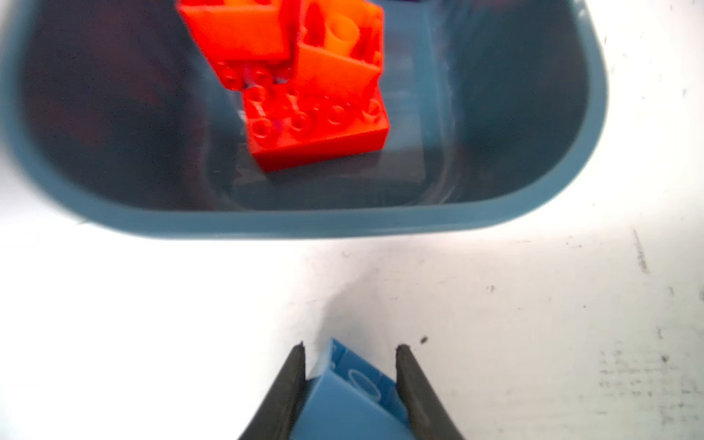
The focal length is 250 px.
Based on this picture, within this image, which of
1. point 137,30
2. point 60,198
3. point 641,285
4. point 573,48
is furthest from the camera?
point 641,285

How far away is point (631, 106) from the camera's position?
0.150 meters

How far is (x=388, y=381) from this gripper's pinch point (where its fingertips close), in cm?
1.8

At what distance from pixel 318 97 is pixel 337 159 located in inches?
1.21

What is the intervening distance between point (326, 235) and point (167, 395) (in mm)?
107

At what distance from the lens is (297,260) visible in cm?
11.8

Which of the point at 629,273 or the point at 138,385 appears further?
the point at 629,273

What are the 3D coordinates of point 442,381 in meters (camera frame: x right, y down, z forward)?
(0.040, 0.068, 0.108)

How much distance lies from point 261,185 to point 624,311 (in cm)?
18.7

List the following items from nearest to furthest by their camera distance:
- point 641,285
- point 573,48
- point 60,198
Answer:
1. point 60,198
2. point 573,48
3. point 641,285

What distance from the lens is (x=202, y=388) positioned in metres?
0.103

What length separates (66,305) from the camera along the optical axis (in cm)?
10.9

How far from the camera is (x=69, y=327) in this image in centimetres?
10.7

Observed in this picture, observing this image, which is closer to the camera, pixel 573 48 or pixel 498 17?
pixel 573 48

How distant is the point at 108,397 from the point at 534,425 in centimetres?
17.9

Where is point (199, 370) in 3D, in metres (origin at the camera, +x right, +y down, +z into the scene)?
(-0.065, 0.062, 0.105)

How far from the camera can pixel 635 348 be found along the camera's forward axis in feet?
0.378

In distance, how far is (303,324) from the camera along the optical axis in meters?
0.111

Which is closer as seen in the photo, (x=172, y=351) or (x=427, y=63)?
(x=172, y=351)

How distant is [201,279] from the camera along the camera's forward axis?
114mm

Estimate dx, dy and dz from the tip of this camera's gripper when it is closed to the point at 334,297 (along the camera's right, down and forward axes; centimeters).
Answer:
(-0.6, -1.5, 2.0)

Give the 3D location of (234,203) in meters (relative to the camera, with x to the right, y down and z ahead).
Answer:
(-0.057, -0.006, 0.120)

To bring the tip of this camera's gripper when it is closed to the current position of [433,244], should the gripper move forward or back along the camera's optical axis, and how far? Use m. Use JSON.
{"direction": "forward", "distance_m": 0.028}

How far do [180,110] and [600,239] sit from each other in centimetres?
22.0

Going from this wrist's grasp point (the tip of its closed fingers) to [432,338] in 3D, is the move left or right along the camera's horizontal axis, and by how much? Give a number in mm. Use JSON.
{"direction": "right", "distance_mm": 38}

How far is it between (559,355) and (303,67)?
0.160m

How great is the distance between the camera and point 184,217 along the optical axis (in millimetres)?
55
